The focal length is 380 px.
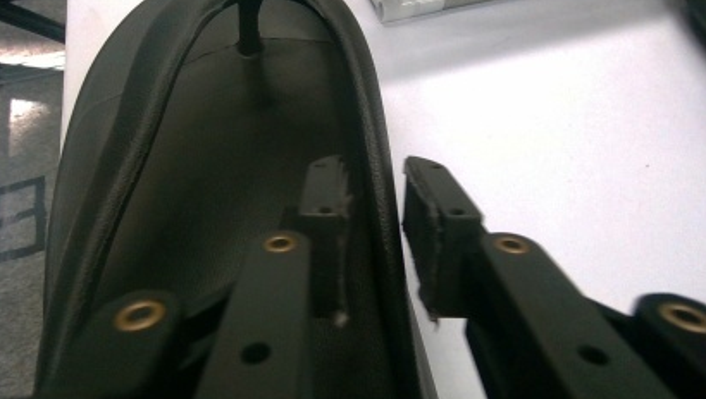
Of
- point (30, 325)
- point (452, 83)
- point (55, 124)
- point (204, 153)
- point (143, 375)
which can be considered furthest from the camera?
point (55, 124)

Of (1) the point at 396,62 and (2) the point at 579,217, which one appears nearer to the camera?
(2) the point at 579,217

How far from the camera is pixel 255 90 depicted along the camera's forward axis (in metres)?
0.164

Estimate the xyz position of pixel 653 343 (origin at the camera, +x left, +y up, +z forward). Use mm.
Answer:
(-45, -22, 56)

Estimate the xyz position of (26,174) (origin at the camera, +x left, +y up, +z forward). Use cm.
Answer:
(77.7, 6.0, 87.6)

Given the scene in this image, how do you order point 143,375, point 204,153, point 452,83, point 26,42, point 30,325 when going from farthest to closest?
point 26,42 > point 30,325 > point 452,83 > point 204,153 > point 143,375

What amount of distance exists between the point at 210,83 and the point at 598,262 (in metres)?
0.175

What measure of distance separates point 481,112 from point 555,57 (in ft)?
0.192

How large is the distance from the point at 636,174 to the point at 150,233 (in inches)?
7.77

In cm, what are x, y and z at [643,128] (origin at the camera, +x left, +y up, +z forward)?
(-13.5, 3.3, 17.3)

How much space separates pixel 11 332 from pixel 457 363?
0.947 meters

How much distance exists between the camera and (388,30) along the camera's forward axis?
0.644 feet

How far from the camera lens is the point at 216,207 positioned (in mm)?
138

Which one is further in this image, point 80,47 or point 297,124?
point 80,47

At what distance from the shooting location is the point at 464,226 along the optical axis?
3.09 inches

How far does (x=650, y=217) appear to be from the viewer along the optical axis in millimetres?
152

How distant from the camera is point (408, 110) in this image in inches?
6.80

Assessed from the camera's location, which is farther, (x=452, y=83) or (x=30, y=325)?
(x=30, y=325)

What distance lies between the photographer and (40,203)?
84.3 centimetres

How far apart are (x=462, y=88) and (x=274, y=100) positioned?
89 mm

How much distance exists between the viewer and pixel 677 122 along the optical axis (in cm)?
17.5

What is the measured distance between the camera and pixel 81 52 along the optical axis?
0.607 feet

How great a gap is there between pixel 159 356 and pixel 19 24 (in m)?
1.264
